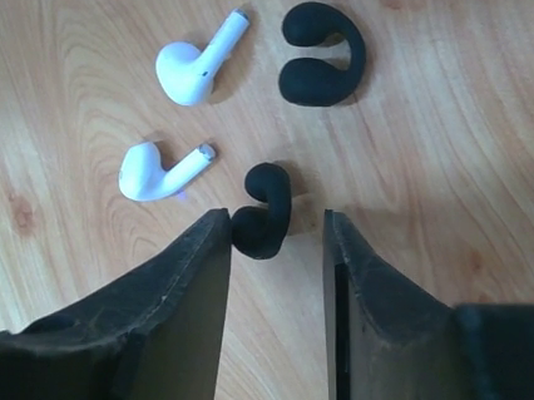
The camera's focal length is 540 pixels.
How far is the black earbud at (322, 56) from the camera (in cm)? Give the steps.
Real size: about 2.6 cm
Opposite edges: (320, 105), (325, 4)
Size in pixels = sqrt((325 - 320)^2 + (105 - 4)^2) = 101 px
Depth = focal length * real size / size in pixels = 540 * 2.6 / 101 = 13.9 cm
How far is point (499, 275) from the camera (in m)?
0.139
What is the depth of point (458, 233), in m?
0.142
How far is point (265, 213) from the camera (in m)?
0.157
